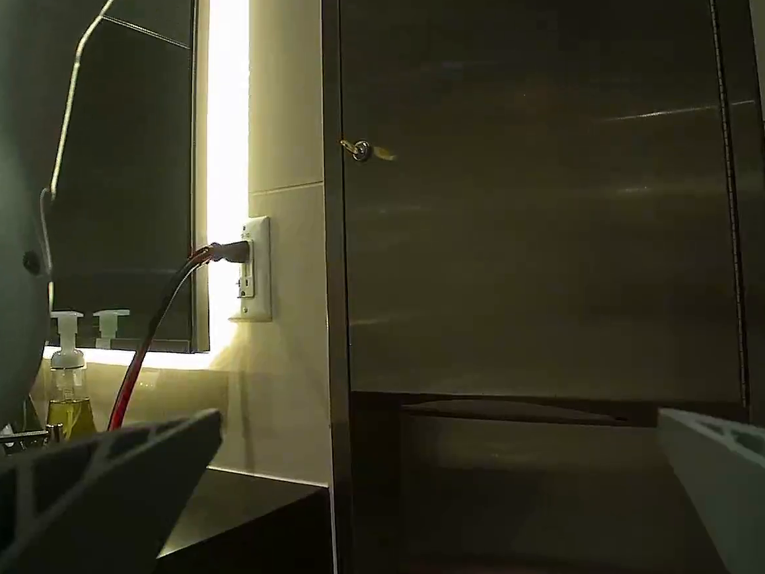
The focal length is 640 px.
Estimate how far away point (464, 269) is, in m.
0.612
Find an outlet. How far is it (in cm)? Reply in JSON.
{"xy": [255, 304], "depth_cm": 72.9}
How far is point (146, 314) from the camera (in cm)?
75.1
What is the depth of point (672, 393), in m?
0.516
